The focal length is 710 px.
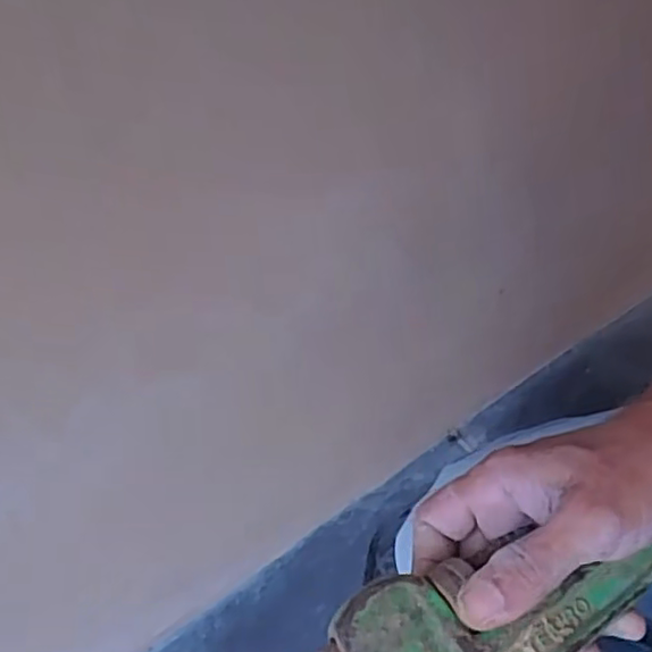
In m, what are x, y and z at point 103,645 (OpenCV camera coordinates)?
(-0.218, 0.318, 0.698)

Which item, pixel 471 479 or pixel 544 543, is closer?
pixel 544 543

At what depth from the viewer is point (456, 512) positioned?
0.958 ft

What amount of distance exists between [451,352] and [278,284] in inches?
11.59

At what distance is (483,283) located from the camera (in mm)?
704

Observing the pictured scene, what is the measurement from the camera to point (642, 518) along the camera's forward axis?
246mm

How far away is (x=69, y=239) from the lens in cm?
44.4

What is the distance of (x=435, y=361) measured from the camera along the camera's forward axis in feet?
2.471

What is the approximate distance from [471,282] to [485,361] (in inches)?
6.38

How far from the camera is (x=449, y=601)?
0.862ft

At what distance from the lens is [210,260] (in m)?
0.483

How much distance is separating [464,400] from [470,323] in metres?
0.150

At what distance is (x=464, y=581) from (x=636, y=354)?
725mm

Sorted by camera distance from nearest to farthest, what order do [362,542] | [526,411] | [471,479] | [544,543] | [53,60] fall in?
[544,543]
[471,479]
[53,60]
[362,542]
[526,411]

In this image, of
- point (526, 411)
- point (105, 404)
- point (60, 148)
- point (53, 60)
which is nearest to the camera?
point (53, 60)

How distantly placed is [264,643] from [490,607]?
1.772 feet

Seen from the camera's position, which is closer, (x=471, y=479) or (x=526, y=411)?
(x=471, y=479)

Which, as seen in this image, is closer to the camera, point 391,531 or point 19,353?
point 19,353

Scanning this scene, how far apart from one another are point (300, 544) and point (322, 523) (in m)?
0.034

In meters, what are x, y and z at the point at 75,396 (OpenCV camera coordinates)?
(-0.168, 0.050, 0.495)

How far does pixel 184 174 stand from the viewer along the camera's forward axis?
443mm

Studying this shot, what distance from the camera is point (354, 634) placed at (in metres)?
0.255

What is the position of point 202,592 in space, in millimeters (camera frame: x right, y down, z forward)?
(-129, 285, 744)
